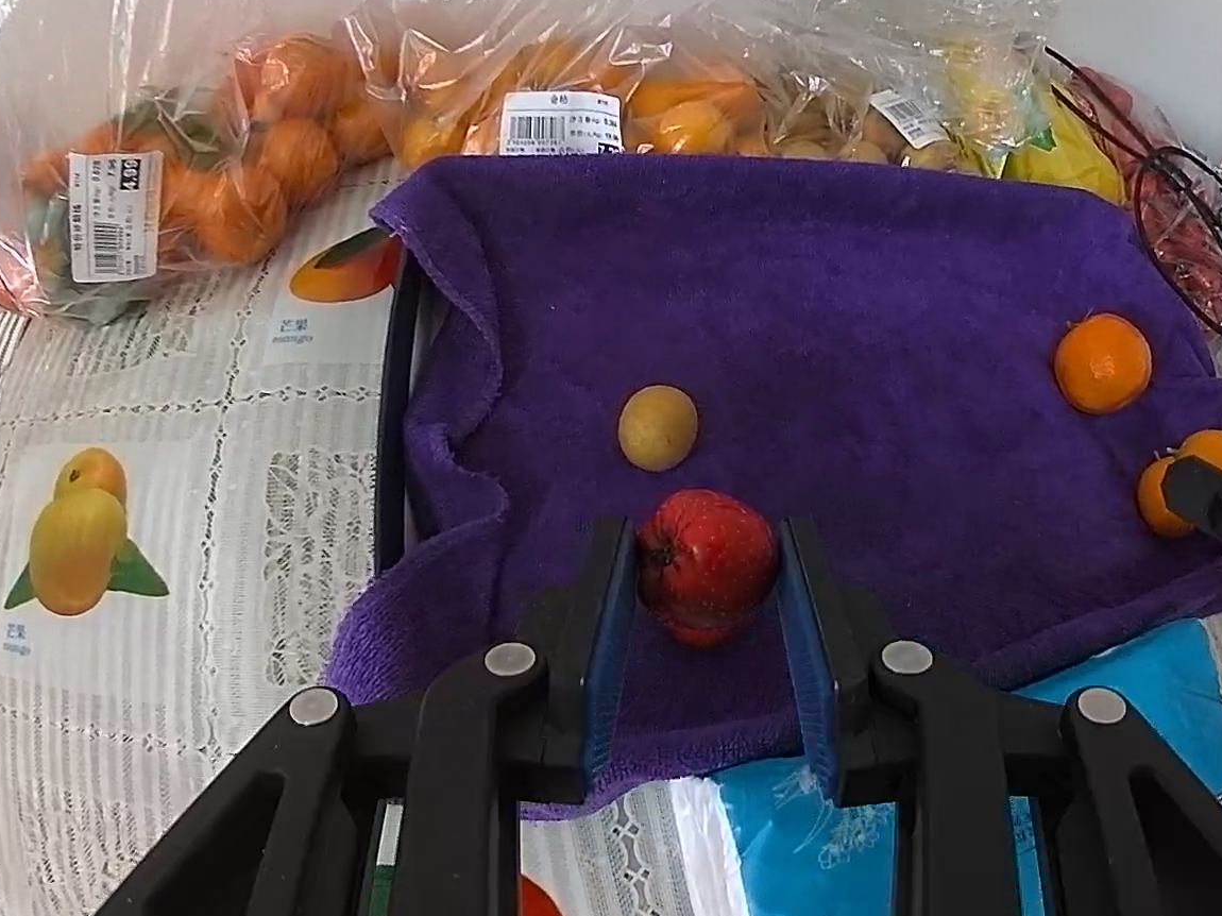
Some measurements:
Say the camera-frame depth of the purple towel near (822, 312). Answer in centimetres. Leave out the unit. 25
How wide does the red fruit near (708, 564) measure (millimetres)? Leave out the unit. 26
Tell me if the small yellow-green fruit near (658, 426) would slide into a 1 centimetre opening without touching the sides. No
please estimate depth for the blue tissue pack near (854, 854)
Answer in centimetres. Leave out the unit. 10
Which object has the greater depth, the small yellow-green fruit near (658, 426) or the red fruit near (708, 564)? small yellow-green fruit
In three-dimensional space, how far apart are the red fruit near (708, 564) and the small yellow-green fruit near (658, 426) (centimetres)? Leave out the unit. 8
